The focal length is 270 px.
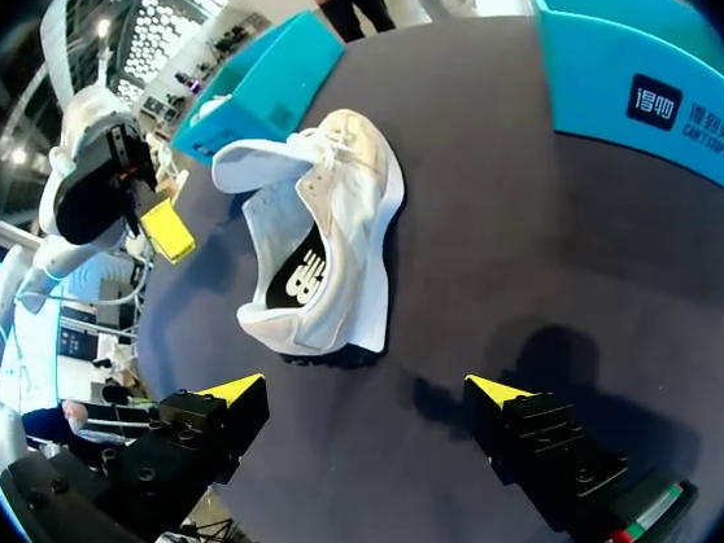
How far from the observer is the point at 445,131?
273mm

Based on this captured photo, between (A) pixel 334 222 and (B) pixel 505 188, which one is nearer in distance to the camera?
(A) pixel 334 222

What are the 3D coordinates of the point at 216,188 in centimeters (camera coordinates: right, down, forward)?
(-34.2, -19.7, 55.5)

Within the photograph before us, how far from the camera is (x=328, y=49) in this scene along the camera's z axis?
434mm

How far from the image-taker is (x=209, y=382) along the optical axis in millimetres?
379

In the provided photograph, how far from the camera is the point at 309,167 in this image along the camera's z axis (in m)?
0.210

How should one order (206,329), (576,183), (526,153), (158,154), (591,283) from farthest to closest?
(158,154) > (206,329) > (526,153) > (576,183) > (591,283)

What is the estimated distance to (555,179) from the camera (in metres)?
0.197

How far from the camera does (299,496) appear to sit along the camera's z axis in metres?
0.239

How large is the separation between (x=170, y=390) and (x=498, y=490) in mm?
639

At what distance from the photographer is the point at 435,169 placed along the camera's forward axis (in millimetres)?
267

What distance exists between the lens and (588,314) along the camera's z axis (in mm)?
158

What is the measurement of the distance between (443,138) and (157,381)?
0.796 m

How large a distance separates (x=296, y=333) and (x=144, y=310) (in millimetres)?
853

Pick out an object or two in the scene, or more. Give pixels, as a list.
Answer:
- shoe (322, 241)

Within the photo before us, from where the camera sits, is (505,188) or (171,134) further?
(171,134)

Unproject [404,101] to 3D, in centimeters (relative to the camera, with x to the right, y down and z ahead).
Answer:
(5.7, -23.5, 32.1)

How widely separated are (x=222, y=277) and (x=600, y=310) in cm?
50.6
